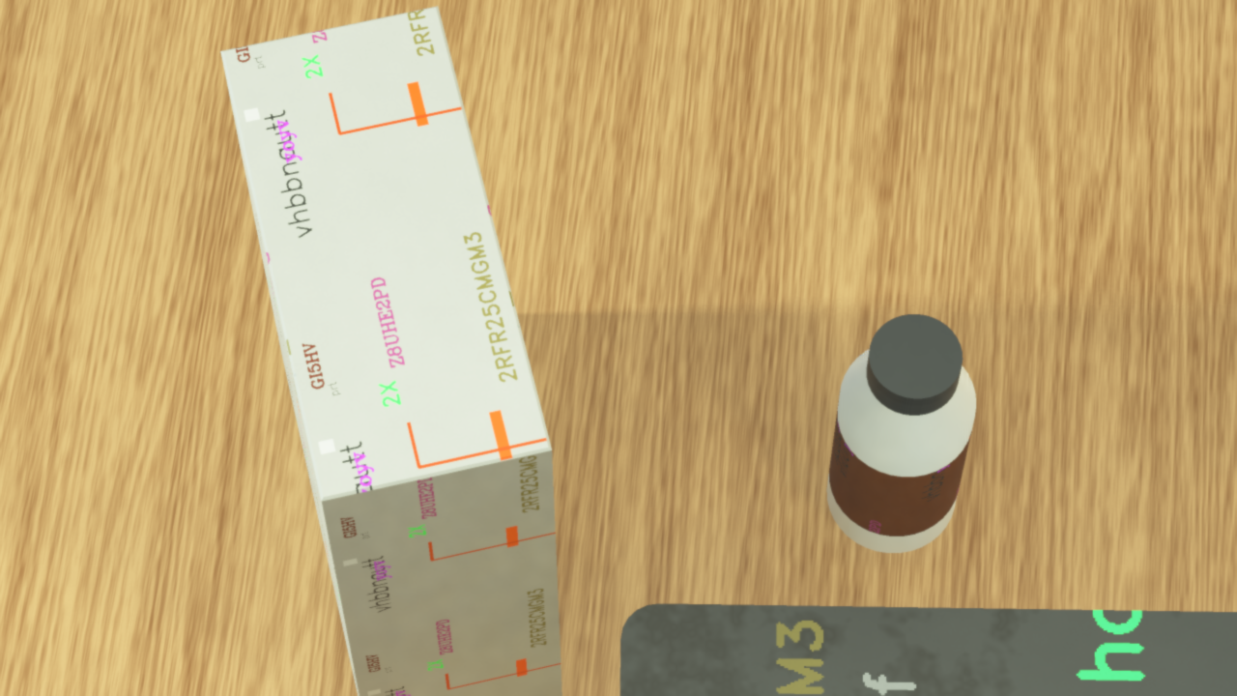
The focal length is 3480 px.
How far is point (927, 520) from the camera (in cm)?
117.8
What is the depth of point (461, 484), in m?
0.992
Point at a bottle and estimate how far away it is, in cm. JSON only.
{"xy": [901, 436], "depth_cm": 112.2}
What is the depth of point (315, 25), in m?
1.290
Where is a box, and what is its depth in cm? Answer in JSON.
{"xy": [403, 359], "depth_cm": 99.7}
